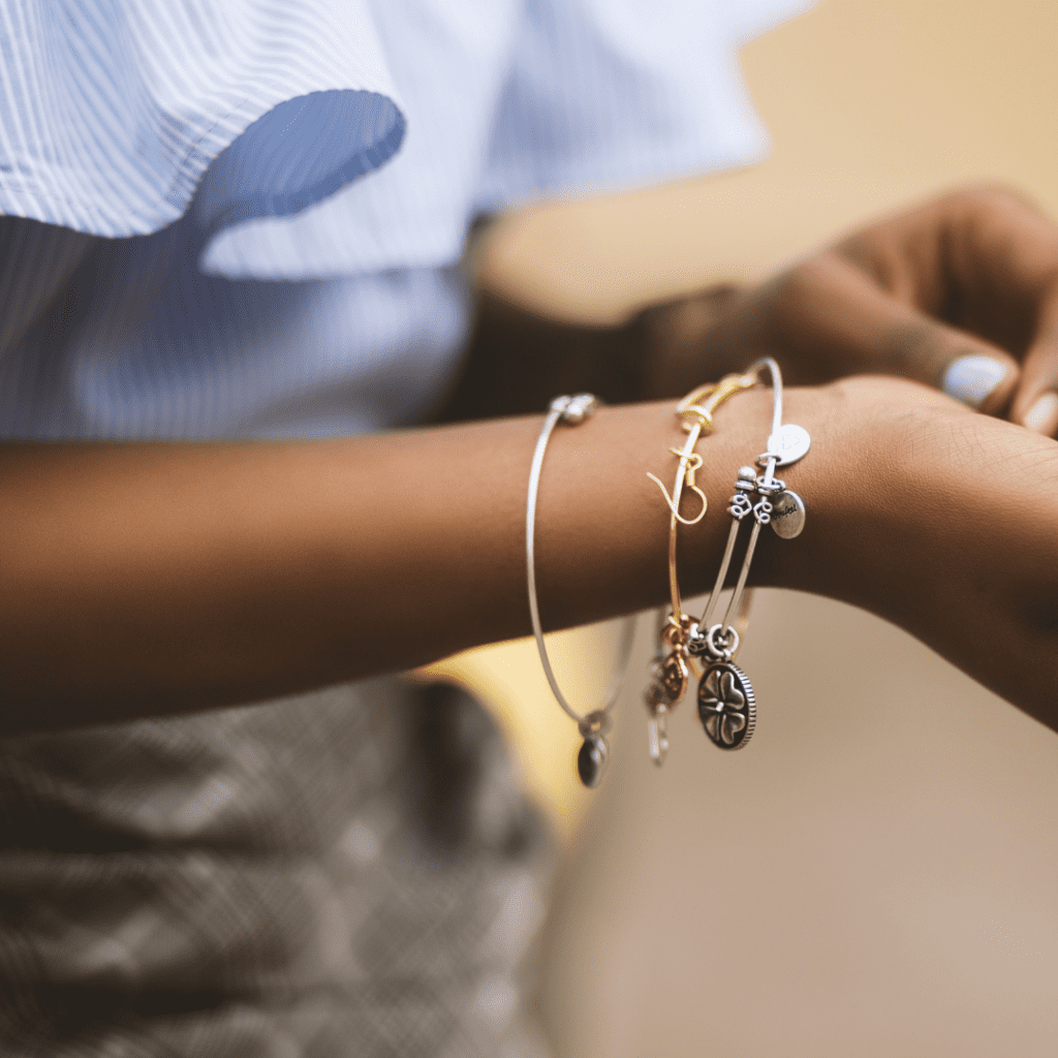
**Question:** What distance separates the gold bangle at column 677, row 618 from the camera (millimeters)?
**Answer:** roughly 251 millimeters

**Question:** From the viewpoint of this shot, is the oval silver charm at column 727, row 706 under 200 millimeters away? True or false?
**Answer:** false

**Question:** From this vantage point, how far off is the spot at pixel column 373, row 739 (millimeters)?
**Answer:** roughly 376 millimeters

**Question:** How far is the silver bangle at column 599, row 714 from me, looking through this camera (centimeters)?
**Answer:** roughly 27.1 centimeters

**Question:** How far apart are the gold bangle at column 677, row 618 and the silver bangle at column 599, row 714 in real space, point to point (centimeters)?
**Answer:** roughly 3.2 centimeters

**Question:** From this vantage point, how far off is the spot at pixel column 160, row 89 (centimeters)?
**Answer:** roughly 23.3 centimeters

